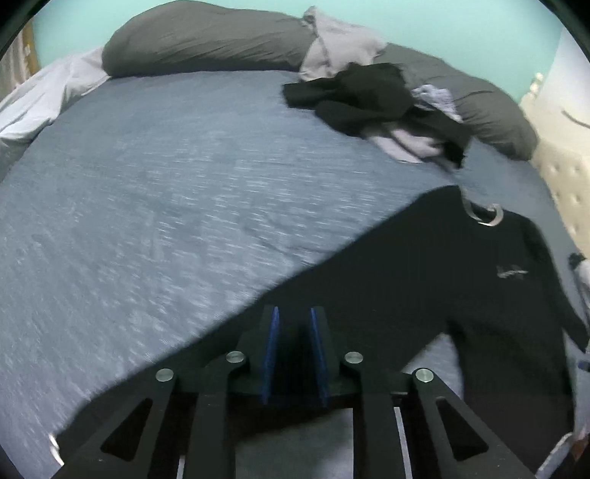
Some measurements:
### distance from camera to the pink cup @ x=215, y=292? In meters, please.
not in the image

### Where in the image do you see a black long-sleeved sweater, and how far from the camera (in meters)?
x=463, y=295, 0.212 metres

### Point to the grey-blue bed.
x=159, y=200

